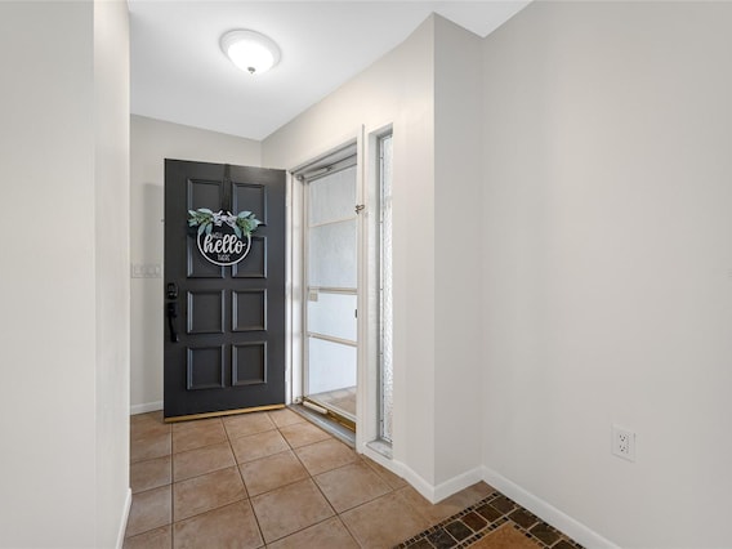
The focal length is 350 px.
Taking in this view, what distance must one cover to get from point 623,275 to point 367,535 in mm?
1501

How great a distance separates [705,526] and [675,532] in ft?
0.33

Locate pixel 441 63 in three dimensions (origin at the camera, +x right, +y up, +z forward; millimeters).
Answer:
(379, 1061, 1785)

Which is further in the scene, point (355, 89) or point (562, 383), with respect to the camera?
point (355, 89)

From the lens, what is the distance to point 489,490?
1.86 m

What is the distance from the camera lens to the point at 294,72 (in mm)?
2296

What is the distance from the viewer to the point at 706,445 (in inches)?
47.1

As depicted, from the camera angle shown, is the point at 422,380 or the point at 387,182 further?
the point at 387,182

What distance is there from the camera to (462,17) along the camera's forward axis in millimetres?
1793

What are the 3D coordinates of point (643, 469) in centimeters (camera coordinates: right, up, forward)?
(104, -73, 134)

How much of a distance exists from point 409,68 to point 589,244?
128 centimetres

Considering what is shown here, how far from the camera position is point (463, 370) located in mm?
1884

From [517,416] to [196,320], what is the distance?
235 centimetres

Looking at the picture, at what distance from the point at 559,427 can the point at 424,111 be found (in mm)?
1644

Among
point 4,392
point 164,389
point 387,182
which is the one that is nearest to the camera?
point 4,392

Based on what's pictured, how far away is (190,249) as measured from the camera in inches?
108

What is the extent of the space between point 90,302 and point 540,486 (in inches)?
77.7

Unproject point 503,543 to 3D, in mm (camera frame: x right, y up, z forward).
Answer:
(572, -1121, 1481)

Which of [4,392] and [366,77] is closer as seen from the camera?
[4,392]

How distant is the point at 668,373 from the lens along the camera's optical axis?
1.28m

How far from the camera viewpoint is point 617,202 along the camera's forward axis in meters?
1.41

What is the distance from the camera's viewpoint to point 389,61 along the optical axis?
2061 mm

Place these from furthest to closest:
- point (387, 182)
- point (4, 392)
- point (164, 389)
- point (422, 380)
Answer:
point (164, 389), point (387, 182), point (422, 380), point (4, 392)
